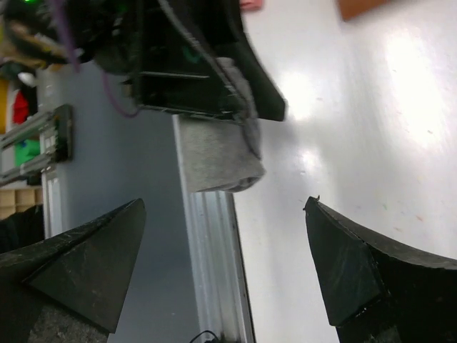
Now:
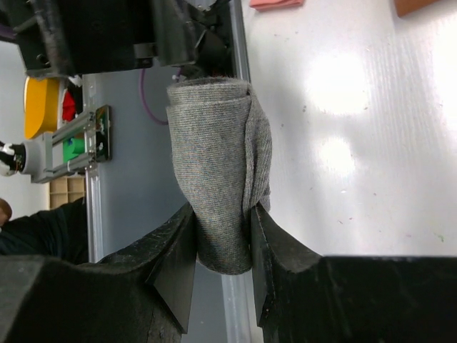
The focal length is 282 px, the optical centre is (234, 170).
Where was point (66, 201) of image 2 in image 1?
[13, 212]
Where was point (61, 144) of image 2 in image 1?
[12, 147]
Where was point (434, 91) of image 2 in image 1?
[374, 83]
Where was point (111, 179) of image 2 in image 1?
[72, 180]
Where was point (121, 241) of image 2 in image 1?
hidden
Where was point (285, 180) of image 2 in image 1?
hidden
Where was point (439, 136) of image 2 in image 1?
[380, 120]
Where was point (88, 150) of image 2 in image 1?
[46, 151]
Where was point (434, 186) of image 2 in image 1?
[378, 162]
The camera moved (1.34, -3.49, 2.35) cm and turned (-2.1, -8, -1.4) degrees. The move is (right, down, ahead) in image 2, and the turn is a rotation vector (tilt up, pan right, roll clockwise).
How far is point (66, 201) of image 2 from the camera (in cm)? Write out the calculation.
Same point in image 1: (13, 212)
Lens distortion: small
Without the rotation = (13, 212) rotated by (2.1, 8, 1.4) degrees = (71, 194)
Shift in y = 194 - 201 = -7 px, too small to triangulate
Estimated depth ≈ 202.0 cm
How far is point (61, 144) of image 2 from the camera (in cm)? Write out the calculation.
Same point in image 1: (12, 147)
Lens distortion: small
Without the rotation = (12, 147) rotated by (2.1, 8, 1.4) degrees = (70, 135)
Shift in x = 70 - 61 = 9 px, too small to triangulate
Estimated depth ≈ 92.2 cm
